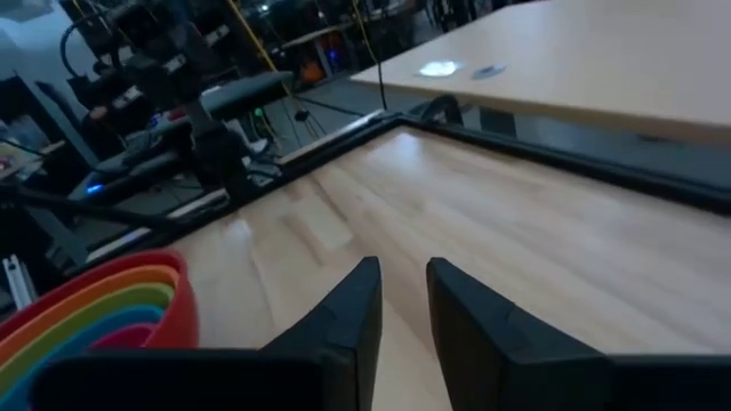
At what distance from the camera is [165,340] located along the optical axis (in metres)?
0.29

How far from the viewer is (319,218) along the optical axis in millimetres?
568

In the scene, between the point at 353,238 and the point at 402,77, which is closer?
the point at 353,238

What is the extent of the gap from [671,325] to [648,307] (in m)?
0.02

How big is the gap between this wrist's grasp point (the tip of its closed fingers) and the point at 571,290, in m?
0.26

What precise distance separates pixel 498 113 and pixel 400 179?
21.7cm

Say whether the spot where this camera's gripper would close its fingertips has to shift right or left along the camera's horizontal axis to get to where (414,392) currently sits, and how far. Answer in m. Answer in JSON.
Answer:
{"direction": "right", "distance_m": 0.025}

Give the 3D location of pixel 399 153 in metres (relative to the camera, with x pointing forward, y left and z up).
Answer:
(0.680, -0.060, 0.098)

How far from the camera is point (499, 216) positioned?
421 millimetres

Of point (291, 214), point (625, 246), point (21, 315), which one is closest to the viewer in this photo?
point (625, 246)

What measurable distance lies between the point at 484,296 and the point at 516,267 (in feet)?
0.97

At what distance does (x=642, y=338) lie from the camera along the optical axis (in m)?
0.26

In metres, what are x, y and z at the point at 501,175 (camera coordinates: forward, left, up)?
(0.496, -0.182, 0.043)

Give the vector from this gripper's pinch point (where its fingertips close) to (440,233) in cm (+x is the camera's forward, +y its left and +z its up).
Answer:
(32.5, -7.6, -1.2)

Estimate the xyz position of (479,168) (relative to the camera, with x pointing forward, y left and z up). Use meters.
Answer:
(0.532, -0.162, 0.056)

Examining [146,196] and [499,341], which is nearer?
[499,341]

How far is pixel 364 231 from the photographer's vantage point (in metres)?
0.49

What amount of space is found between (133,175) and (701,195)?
1.12 meters

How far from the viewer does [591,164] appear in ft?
1.37

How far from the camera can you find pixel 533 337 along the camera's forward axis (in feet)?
0.20

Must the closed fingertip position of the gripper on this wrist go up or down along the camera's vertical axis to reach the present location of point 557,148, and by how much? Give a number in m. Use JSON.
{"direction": "up", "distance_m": 0.093}

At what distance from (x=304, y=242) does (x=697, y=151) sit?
1.524ft

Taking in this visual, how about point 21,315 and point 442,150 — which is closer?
point 21,315

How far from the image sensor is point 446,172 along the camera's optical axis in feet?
1.81

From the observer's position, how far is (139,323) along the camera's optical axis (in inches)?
14.63

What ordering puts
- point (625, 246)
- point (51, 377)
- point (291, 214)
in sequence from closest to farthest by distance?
point (51, 377) → point (625, 246) → point (291, 214)

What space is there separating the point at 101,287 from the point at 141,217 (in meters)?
0.38
